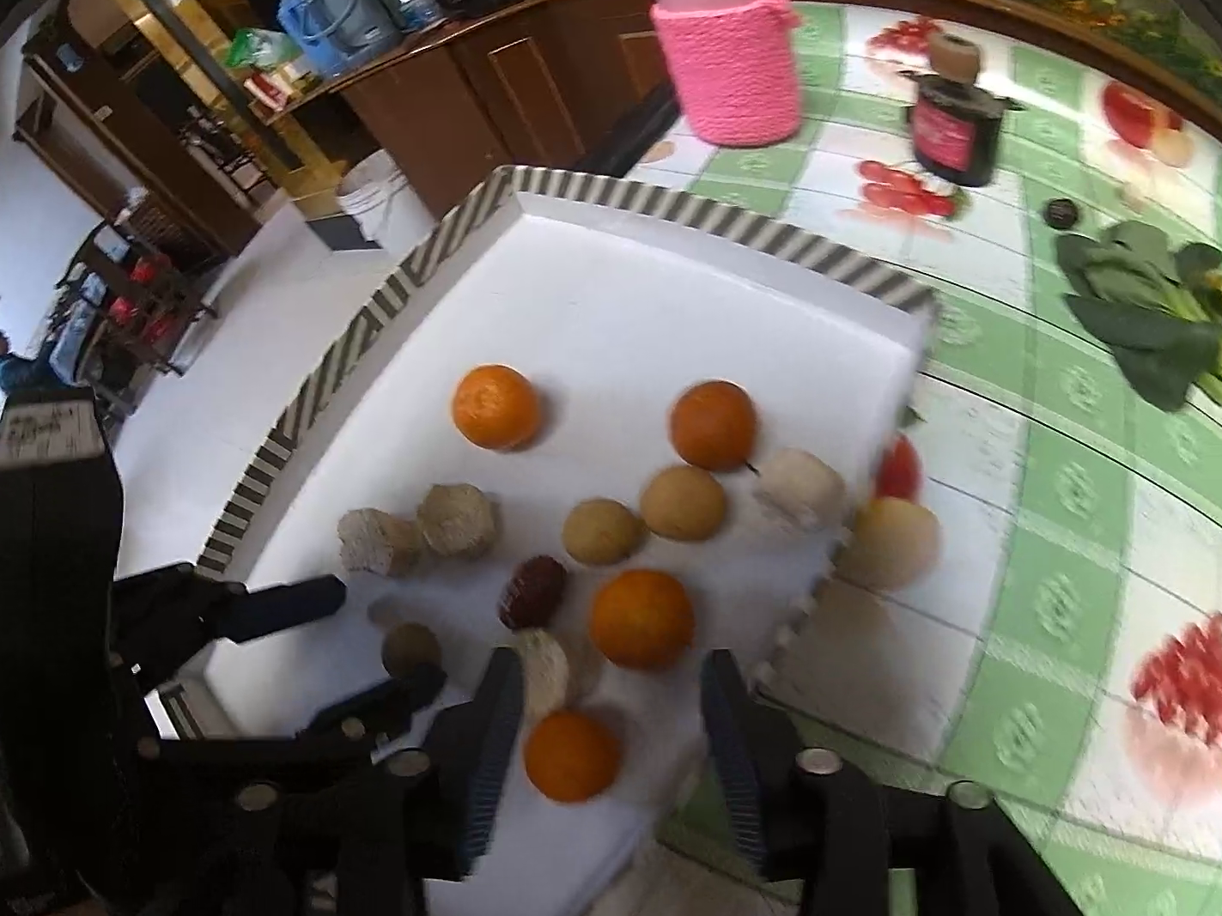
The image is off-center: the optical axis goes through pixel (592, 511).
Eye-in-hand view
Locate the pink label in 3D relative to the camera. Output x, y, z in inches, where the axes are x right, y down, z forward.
(7.3, -8.4, 7.3)
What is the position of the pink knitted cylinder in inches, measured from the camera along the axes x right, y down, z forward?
(3.0, -9.8, 8.2)
